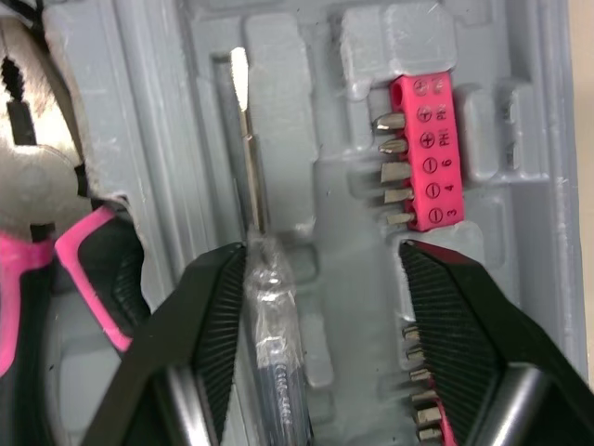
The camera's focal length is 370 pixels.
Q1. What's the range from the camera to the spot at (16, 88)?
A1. I'd say 9.8 cm.

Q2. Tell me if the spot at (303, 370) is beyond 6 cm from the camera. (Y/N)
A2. Y

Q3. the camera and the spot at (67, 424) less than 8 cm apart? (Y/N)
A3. N

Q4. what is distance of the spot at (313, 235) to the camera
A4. About 11.7 cm from the camera.

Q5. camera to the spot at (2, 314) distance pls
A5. Roughly 10.2 cm.

